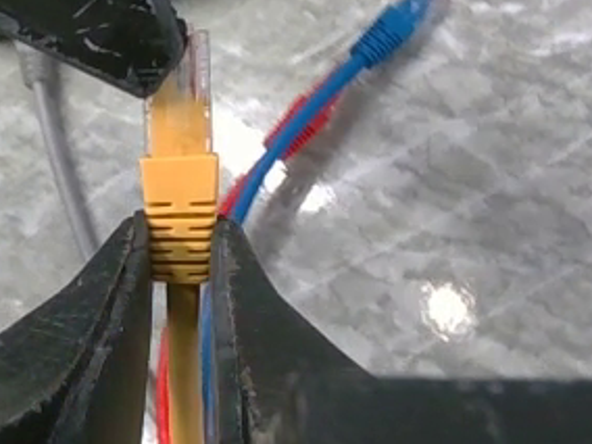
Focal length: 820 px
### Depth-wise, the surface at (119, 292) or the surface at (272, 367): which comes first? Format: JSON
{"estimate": "surface at (272, 367)"}

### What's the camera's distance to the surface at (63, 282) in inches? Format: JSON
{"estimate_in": 12.1}

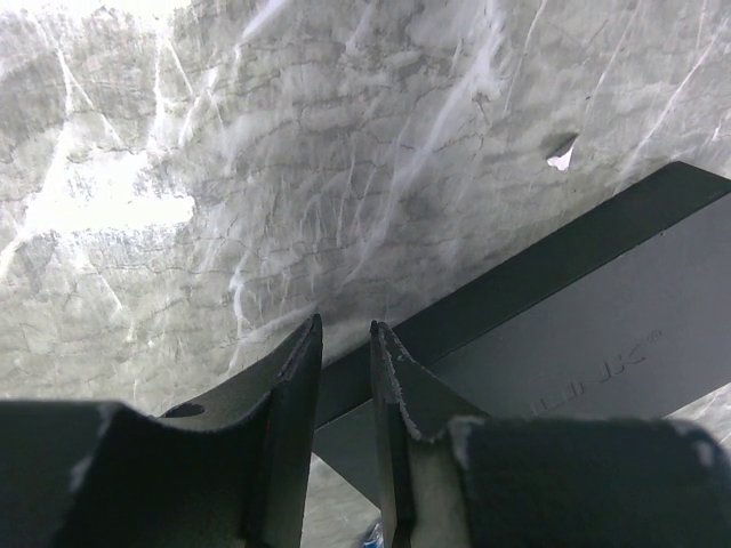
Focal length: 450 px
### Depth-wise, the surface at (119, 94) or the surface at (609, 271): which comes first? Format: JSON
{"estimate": "surface at (119, 94)"}

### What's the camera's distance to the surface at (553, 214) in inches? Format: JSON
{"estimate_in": 6.0}

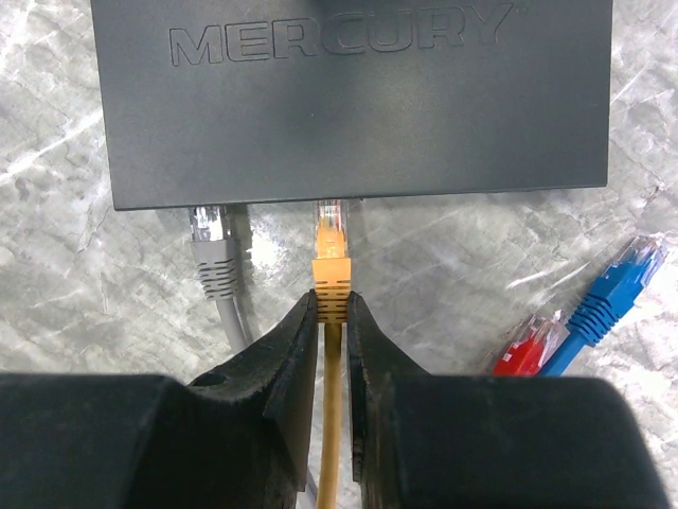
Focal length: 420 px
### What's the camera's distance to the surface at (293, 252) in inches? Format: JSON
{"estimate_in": 6.4}

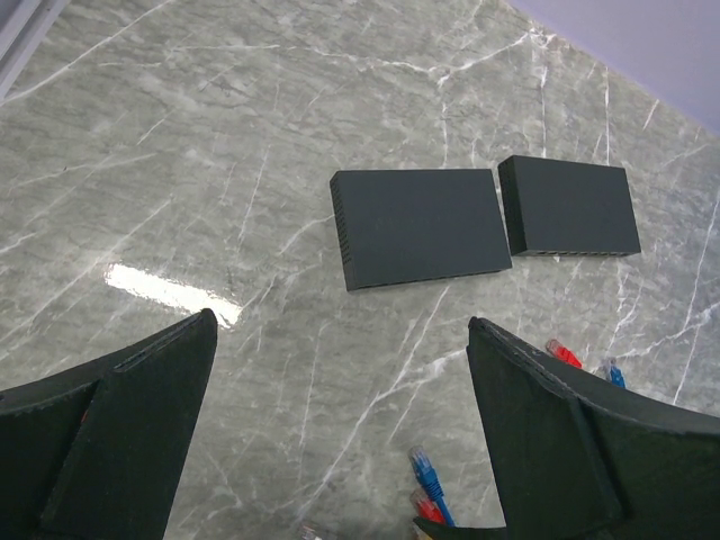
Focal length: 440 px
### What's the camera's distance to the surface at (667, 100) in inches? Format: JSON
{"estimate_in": 23.2}

